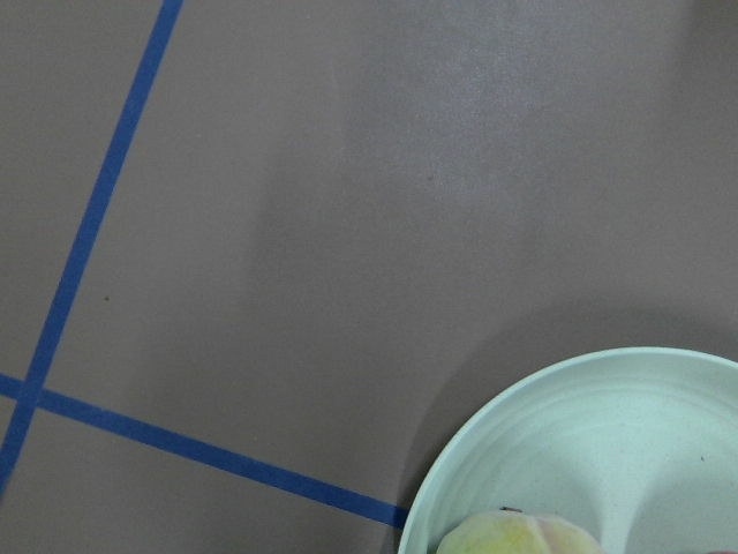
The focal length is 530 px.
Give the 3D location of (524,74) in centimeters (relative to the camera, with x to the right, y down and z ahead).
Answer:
(8.0, -10.3, 27.4)

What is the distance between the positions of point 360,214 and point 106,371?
14.9 centimetres

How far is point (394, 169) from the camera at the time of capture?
10.68 inches

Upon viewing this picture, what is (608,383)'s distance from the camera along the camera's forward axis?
0.808ft

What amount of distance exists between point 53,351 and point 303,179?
0.152 m

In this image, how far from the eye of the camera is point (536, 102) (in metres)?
0.273

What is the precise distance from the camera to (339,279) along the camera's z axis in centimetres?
26.8

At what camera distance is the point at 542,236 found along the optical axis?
0.268 m

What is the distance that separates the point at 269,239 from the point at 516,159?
132 mm

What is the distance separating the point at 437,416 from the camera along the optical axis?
10.34 inches

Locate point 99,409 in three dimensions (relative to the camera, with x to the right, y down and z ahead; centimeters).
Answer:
(-13.4, 6.7, 26.4)

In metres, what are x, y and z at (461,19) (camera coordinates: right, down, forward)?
(0.048, -0.133, 0.276)

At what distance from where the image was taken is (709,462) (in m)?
0.252

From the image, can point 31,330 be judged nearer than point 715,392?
No

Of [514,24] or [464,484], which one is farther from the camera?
[514,24]

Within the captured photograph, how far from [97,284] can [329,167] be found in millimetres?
131

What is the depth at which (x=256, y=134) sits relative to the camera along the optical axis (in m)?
0.273

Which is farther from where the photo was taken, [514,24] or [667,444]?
[514,24]

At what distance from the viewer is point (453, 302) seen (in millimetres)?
266

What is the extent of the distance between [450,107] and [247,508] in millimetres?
225

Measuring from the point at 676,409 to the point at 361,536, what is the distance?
0.531 feet
